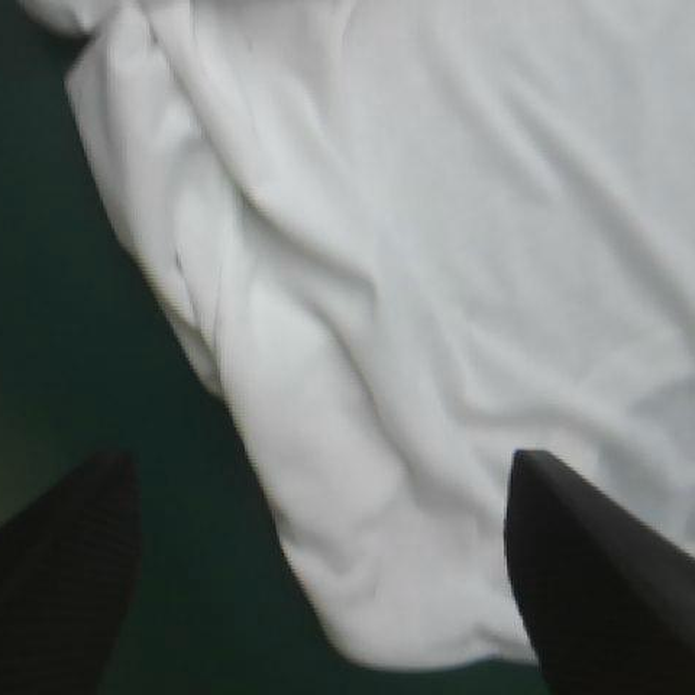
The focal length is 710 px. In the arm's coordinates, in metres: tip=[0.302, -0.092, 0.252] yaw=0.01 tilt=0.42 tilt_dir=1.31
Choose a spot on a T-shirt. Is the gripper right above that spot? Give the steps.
T-shirt: pixel (472, 217)
Going straight down, the gripper lands at: (281, 413)
Gap right in the picture ~ 0.084 m
Gap up in the picture ~ 0.075 m
Picture right, in the arm's axes = (cos(yaw), sin(yaw)) = (cos(0.01), sin(0.01)) = (1.000, 0.010)
Picture up, in the arm's axes = (-sin(yaw), cos(yaw)) = (-0.010, 1.000)
Move = gap right * picture right + gap up * picture up = 0.084 * (1.000, 0.010) + 0.075 * (-0.010, 1.000) = (0.083, 0.076) m
Target = tip + move = (0.302, -0.092) + (0.083, 0.076) = (0.385, -0.016) m
Distance to move = sqrt(0.083**2 + 0.076**2) = 0.113 m
Lined up (within 0.02 m)? 0.113 >= 0.02, so no
